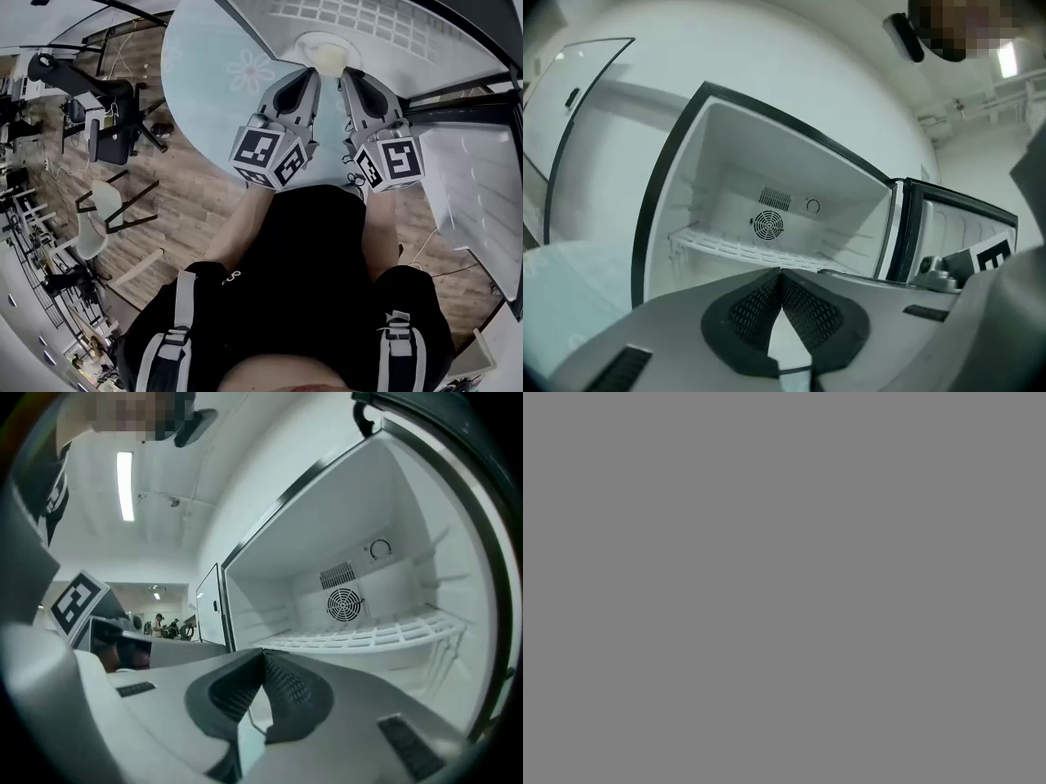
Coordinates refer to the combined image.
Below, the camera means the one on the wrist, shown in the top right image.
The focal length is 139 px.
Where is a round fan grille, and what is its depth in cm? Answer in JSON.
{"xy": [765, 227], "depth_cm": 36.0}
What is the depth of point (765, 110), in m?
0.168
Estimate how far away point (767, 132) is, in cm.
18.6
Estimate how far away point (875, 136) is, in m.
0.633
